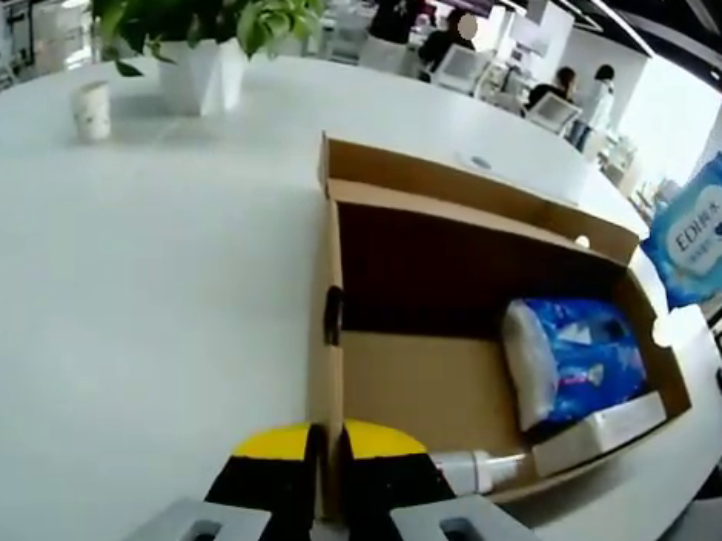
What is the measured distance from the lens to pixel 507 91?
10.143 feet

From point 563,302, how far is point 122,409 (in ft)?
1.072

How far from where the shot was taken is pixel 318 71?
2.437 feet

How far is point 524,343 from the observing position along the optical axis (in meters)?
0.208

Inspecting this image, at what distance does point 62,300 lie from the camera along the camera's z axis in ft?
0.572

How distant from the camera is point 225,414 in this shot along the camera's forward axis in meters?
0.166

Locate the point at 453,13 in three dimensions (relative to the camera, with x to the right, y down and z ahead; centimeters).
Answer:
(85.8, -218.9, 204.7)

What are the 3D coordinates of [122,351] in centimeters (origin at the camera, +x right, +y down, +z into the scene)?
(-15.9, 5.4, 16.9)

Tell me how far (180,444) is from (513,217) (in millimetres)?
404

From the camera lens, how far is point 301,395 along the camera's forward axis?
18.7 centimetres

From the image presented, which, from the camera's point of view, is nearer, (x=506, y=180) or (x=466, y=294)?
(x=466, y=294)

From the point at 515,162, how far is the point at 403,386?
1.878ft

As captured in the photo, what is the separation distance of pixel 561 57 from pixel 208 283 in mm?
4463

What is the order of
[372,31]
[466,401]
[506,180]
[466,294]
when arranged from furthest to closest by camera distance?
1. [372,31]
2. [506,180]
3. [466,294]
4. [466,401]

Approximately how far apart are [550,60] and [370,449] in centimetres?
438.9

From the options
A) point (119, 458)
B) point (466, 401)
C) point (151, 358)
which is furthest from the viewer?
point (466, 401)

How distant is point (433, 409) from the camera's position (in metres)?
0.189

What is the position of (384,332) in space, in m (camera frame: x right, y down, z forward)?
(0.016, 0.042, 0.218)

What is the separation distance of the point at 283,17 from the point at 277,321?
430mm

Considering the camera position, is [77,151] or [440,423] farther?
[77,151]

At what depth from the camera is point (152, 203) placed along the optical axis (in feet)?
0.886

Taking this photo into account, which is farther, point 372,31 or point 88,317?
point 372,31

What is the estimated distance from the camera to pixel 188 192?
0.956 ft
